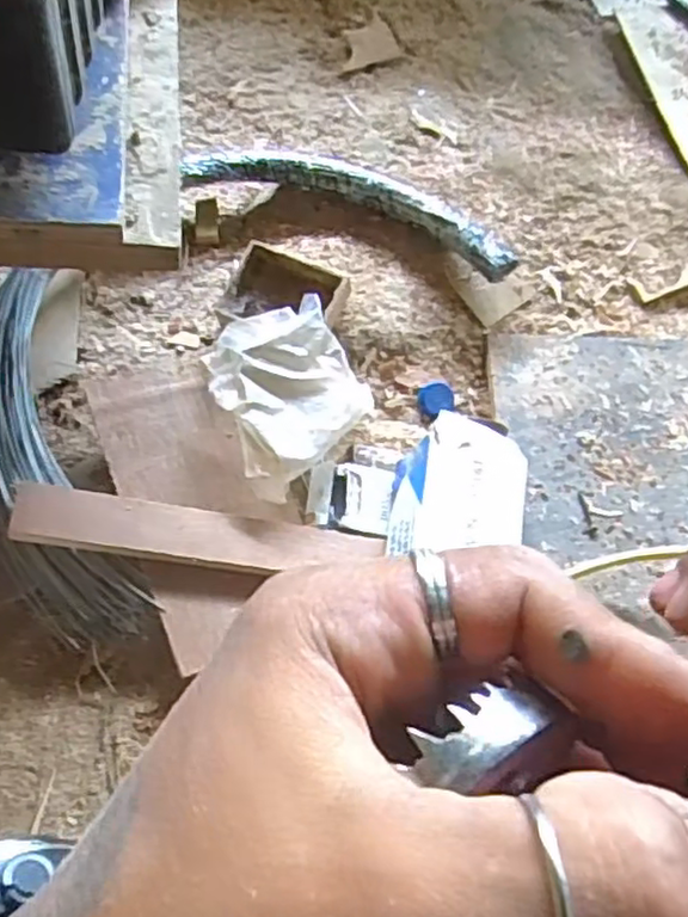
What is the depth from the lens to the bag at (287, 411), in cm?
64.3
